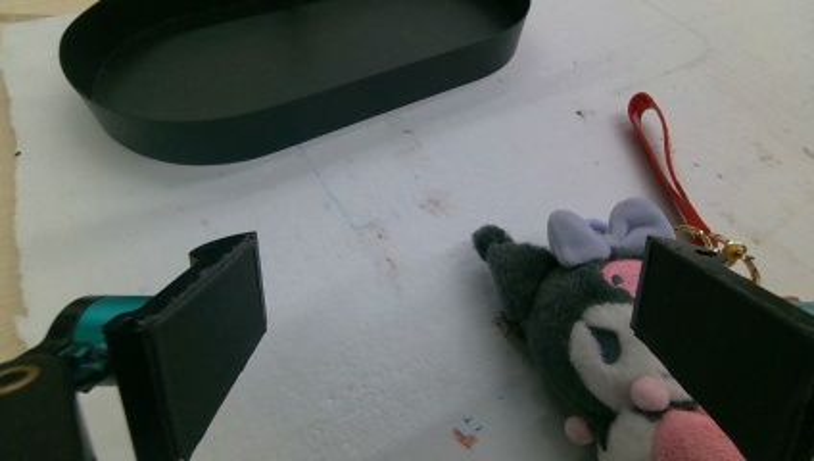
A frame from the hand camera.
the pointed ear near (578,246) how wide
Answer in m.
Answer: Roughly 0.017 metres.
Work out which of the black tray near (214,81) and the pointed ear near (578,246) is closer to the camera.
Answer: The pointed ear.
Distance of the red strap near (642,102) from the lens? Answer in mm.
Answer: Roughly 254 millimetres.
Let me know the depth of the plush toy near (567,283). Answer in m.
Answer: Roughly 0.149 metres.
